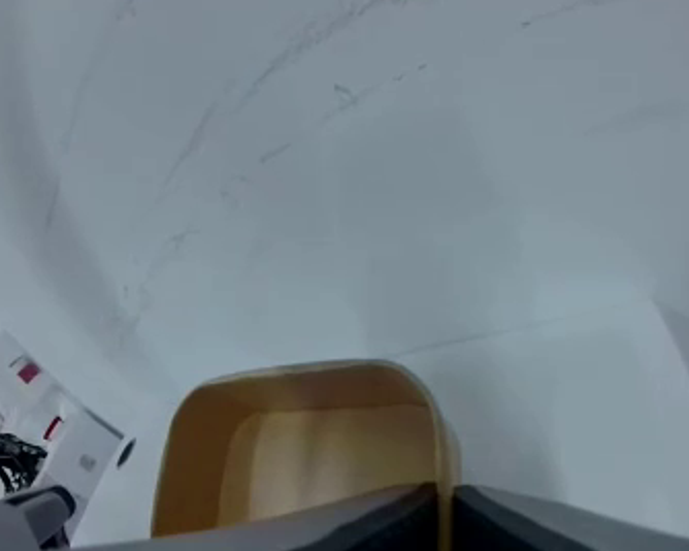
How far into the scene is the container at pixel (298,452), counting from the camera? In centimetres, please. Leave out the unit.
15.0

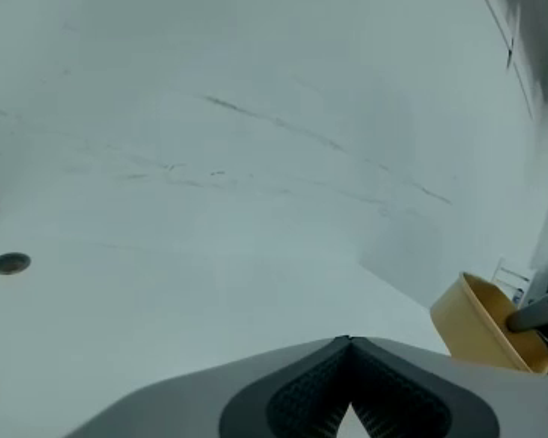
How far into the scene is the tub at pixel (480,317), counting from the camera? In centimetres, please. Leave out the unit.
10.9

